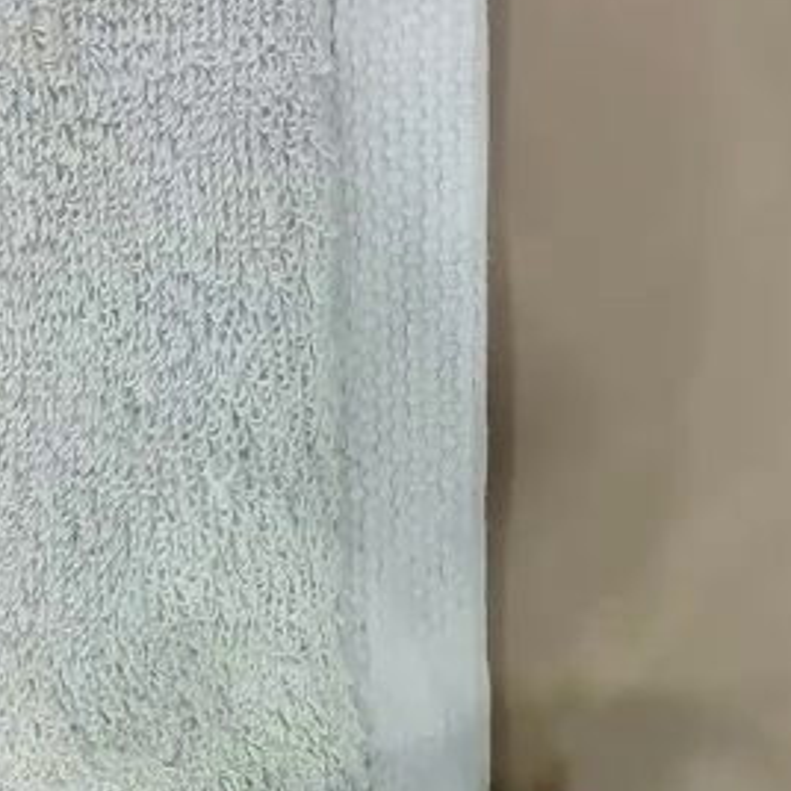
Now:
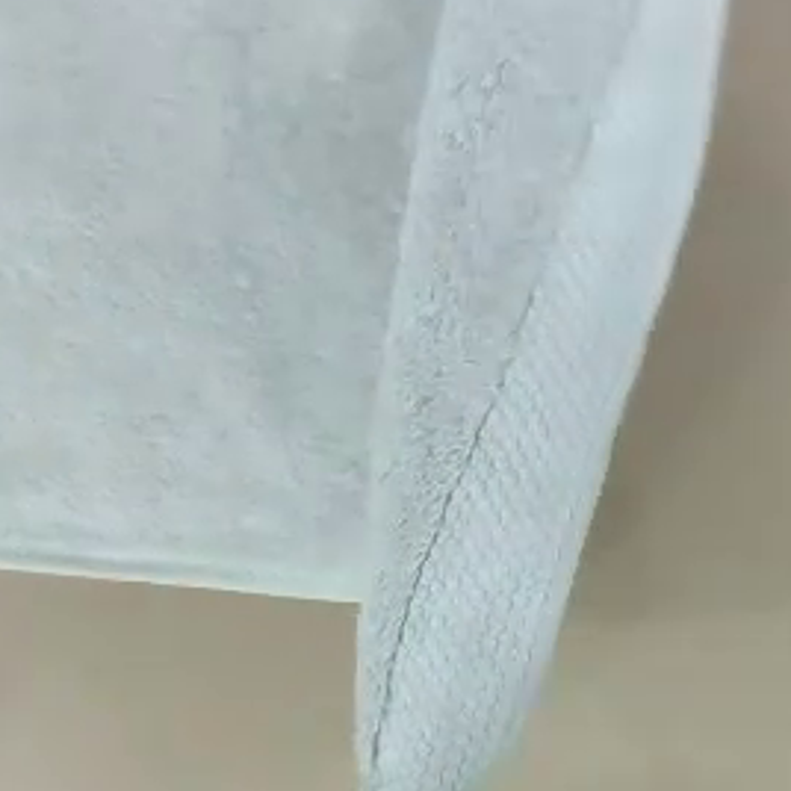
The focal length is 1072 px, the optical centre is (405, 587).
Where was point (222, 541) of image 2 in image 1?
out of view
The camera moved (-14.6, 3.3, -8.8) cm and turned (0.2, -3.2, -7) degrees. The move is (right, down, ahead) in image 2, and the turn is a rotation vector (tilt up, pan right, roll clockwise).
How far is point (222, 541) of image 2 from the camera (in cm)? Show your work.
Same point in image 1: out of view, so can't triangulate
Depth: about 27.0 cm
